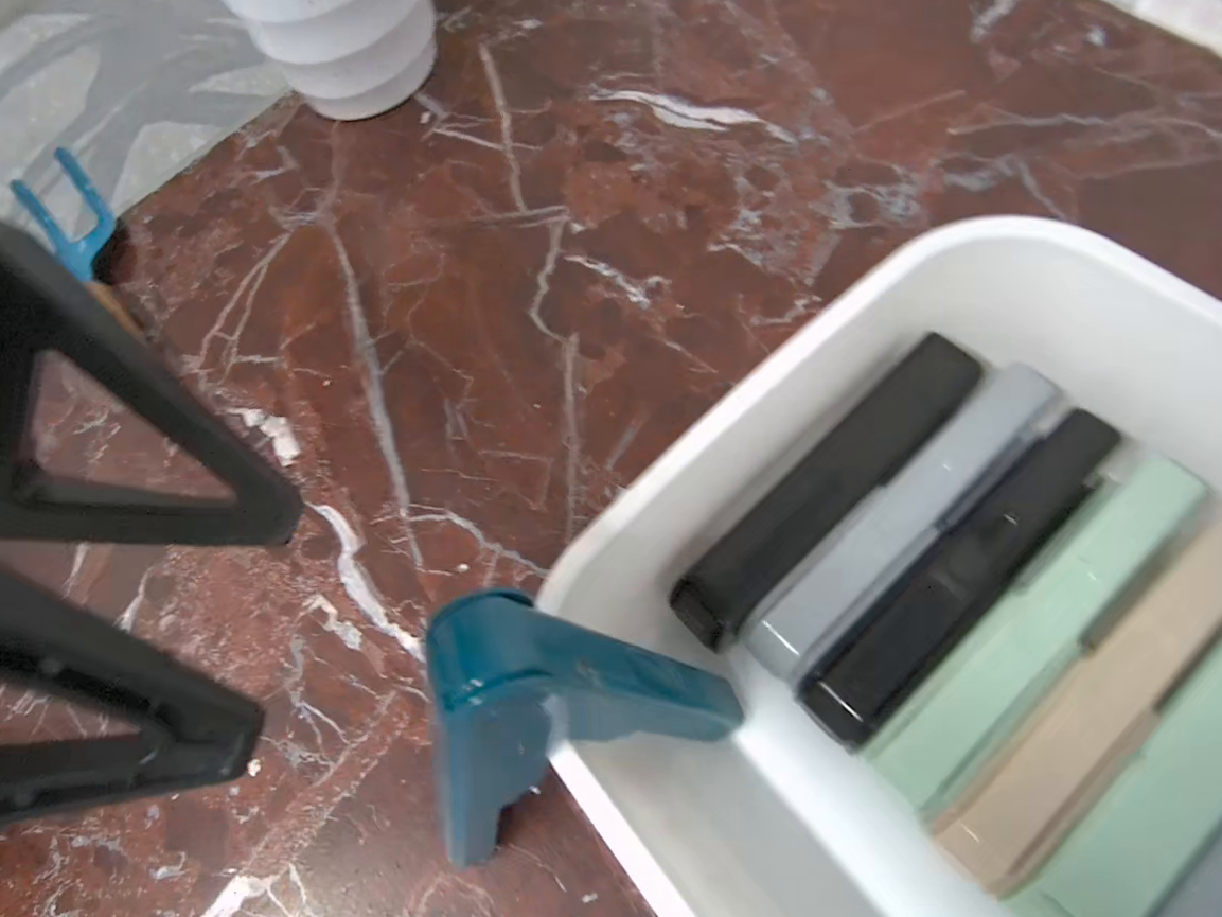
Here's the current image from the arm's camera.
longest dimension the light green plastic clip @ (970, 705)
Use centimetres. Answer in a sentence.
The overall length of the light green plastic clip @ (970, 705) works out to 14.3 cm.

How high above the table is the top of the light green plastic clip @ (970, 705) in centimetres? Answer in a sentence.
Measured up from the table, the highest point of the light green plastic clip @ (970, 705) is at 3.8 cm.

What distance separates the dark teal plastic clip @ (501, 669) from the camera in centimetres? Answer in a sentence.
The range from the camera to the dark teal plastic clip @ (501, 669) is 16.3 cm.

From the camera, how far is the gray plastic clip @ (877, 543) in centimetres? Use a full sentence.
The distance from the camera to the gray plastic clip @ (877, 543) comes out to 26.0 cm.

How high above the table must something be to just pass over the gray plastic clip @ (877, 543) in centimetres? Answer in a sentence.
Measured up from the table, the highest point of the gray plastic clip @ (877, 543) is at 3.8 cm.

